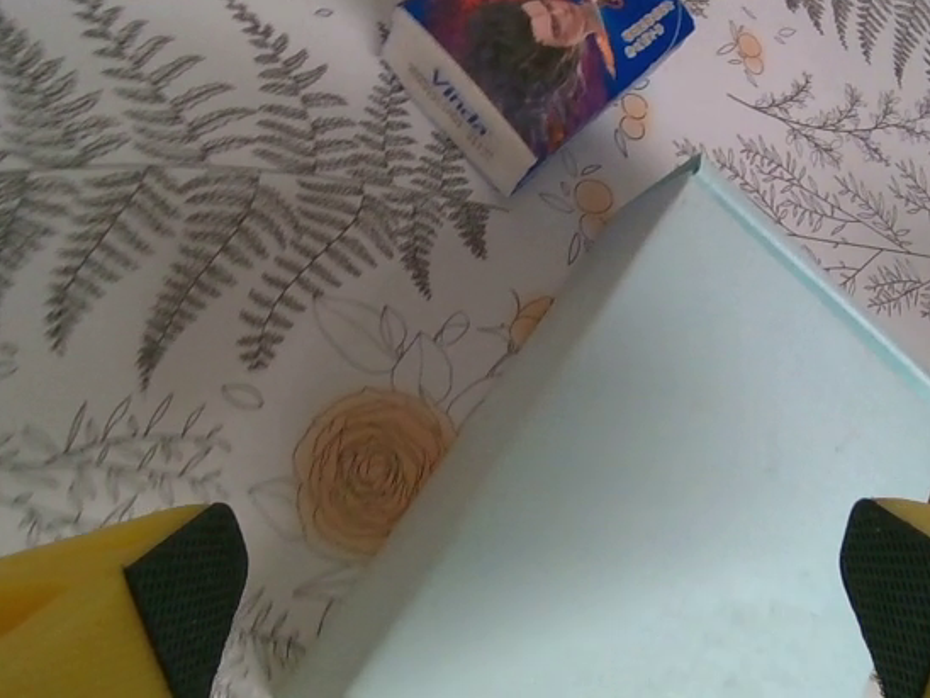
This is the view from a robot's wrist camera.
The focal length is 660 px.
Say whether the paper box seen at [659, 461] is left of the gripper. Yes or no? no
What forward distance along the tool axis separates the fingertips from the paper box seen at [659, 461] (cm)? 3.8 cm.
